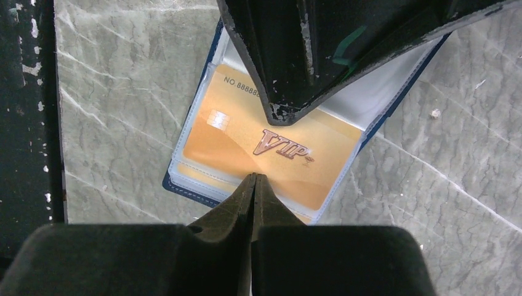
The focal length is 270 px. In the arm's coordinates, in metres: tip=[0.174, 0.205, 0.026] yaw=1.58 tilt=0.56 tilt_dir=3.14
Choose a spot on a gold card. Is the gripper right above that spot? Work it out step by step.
Gold card: pixel (300, 153)
Where the gripper would land: (256, 165)
Error right in the image ~ 0.025 m
Error up in the image ~ 0.014 m
Image right, in the arm's axes = (cos(yaw), sin(yaw)) = (cos(1.58), sin(1.58)) = (-0.009, 1.000)
Image up, in the arm's axes = (-sin(yaw), cos(yaw)) = (-1.000, -0.009)
Move = error right * image right + error up * image up = 0.025 * (-0.009, 1.000) + 0.014 * (-1.000, -0.009) = (-0.014, 0.025) m
New position = tip + move = (0.174, 0.205) + (-0.014, 0.025) = (0.160, 0.230) m
Distance to move = sqrt((-0.014)**2 + 0.025**2) = 0.029 m
Lined up (within 0.02 m)? 0.029 >= 0.02, so no
